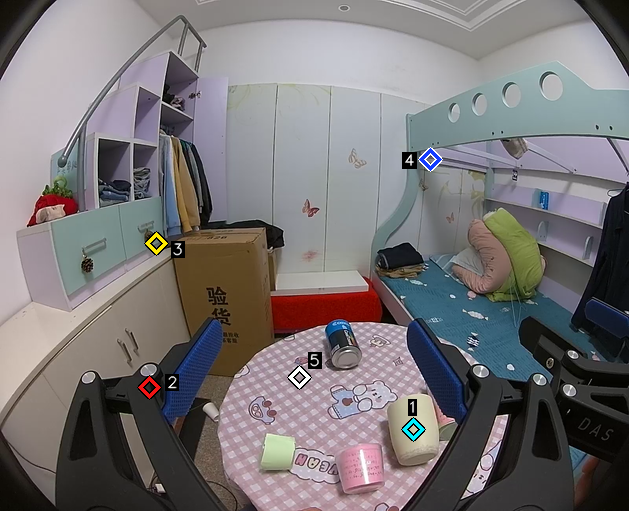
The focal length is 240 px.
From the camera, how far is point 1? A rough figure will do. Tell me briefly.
Relative to the camera, point 1 sits at a depth of 255 mm.
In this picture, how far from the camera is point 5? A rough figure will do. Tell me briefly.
Seen from the camera, point 5 lies at a depth of 452 mm.
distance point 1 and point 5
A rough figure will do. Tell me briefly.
In the real scene, point 1 and point 5 are separated by 262 mm, point to point.
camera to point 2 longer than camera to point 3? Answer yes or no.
no
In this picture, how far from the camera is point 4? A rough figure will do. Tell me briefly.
The estimated depth of point 4 from the camera is 1689 mm.
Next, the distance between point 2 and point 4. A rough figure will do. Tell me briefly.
The estimated distance from point 4 to point 2 is 2069 mm.
